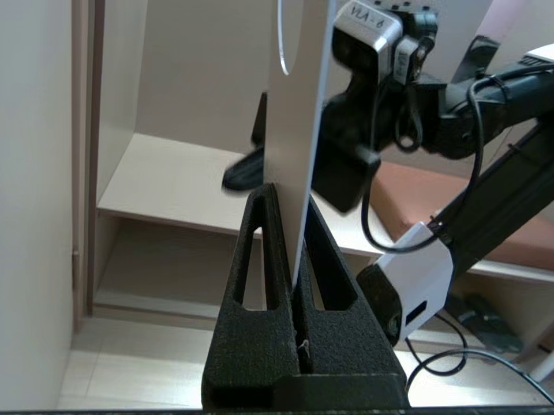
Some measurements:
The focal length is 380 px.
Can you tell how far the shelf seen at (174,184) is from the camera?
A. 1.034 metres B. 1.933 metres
A.

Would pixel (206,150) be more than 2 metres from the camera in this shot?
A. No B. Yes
A.

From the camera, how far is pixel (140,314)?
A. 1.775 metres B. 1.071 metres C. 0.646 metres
B.

